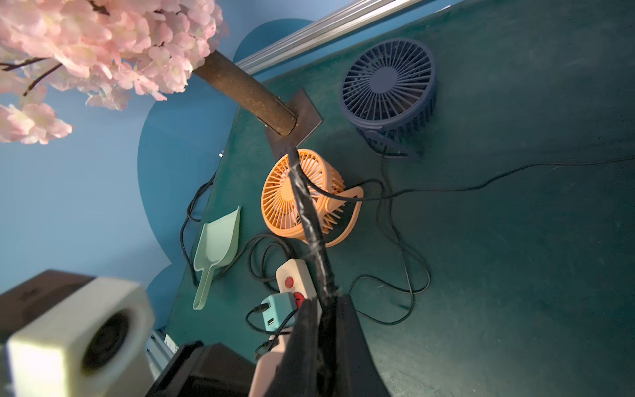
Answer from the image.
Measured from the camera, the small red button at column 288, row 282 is 36.5 centimetres away.
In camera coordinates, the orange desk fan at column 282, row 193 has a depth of 35.5 centimetres.
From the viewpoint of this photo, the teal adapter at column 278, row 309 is 31.0 centimetres away.
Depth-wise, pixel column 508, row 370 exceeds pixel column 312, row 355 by 15.6 centimetres.
